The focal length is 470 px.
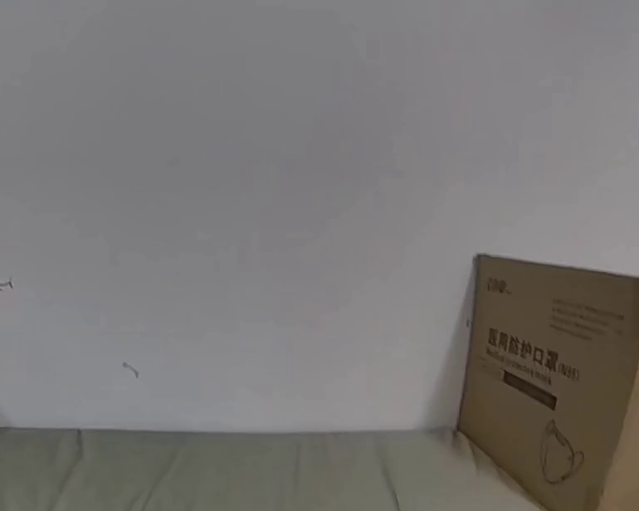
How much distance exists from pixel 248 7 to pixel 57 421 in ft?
3.973

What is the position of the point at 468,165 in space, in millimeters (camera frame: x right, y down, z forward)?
(421, -257, 1304)

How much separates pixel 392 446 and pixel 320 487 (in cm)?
31.6

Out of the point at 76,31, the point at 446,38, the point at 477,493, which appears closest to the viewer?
the point at 477,493

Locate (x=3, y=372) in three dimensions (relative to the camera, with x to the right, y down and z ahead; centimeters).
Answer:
(-80.7, 28.4, 99.7)

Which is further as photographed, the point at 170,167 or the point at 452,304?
the point at 452,304

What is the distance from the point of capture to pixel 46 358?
1.031m

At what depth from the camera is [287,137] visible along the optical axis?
1182 millimetres

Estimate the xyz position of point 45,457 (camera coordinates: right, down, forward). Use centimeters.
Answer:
(-59.9, 44.3, 85.2)

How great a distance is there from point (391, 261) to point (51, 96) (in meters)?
0.965

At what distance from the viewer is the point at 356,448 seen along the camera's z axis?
3.637 feet

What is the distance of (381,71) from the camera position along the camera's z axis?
1.238m

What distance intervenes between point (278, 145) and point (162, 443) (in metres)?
0.787

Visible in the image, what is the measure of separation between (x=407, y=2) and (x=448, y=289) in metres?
0.802

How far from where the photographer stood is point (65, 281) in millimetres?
1046

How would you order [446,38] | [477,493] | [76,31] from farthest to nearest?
1. [446,38]
2. [76,31]
3. [477,493]

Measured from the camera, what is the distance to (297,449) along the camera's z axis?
1063 millimetres

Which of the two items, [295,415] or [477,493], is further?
[295,415]

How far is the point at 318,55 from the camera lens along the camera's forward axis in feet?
3.929

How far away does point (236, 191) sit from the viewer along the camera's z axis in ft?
3.782

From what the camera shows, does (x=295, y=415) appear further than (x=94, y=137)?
Yes

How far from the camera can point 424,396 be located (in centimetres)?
129.3

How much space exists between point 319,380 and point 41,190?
2.842 feet
